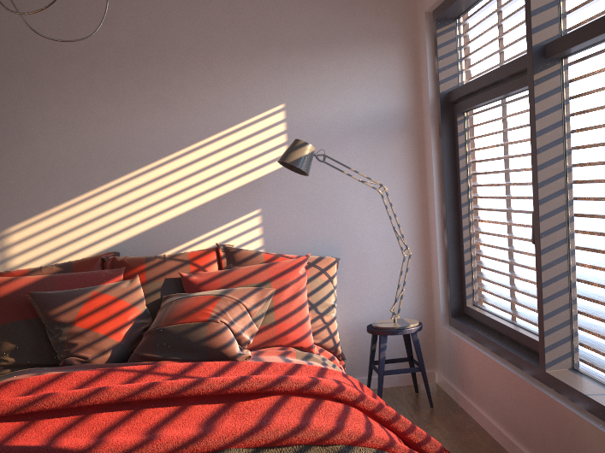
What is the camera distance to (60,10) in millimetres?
4652

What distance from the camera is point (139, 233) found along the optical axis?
15.6 ft

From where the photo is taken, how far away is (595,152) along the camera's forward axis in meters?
2.89

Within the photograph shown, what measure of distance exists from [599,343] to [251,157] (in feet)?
8.31

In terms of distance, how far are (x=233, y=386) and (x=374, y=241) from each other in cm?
223

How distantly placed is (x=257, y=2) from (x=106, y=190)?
1475mm

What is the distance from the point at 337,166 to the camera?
4824 millimetres

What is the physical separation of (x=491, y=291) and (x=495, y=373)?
64 centimetres

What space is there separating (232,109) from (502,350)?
87.1 inches

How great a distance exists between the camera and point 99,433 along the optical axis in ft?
8.85

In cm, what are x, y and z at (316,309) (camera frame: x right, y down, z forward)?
(8, 48, 436)

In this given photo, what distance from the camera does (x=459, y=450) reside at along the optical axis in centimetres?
365

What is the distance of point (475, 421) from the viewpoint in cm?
406

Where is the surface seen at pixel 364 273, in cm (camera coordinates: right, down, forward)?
(40, 30, 487)

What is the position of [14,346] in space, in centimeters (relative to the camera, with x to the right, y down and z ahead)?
(-147, 62, 395)

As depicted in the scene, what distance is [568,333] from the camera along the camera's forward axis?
10.5 feet

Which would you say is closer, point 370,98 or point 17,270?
point 17,270

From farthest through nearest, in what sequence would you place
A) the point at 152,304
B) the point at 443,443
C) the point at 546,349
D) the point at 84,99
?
the point at 84,99 → the point at 152,304 → the point at 443,443 → the point at 546,349

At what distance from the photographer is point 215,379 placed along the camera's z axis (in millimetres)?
2833

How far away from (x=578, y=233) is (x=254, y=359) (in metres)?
1.63

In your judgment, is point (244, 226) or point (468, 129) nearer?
point (468, 129)

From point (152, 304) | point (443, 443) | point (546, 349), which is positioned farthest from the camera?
point (152, 304)
